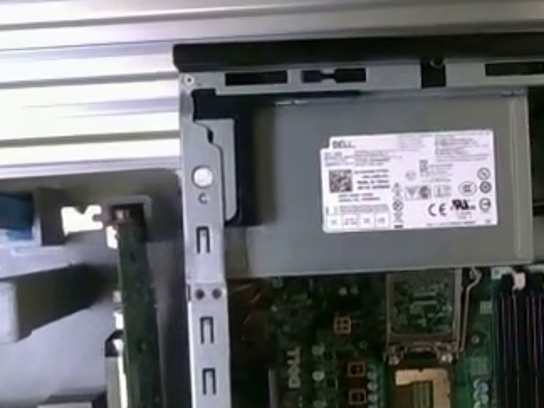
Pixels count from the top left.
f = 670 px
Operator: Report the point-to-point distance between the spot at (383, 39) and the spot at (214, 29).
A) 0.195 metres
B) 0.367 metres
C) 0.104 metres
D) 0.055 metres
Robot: A
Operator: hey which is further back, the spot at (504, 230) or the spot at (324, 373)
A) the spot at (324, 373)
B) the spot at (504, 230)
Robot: A
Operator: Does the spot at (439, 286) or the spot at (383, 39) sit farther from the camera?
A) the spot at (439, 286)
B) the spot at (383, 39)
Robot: A
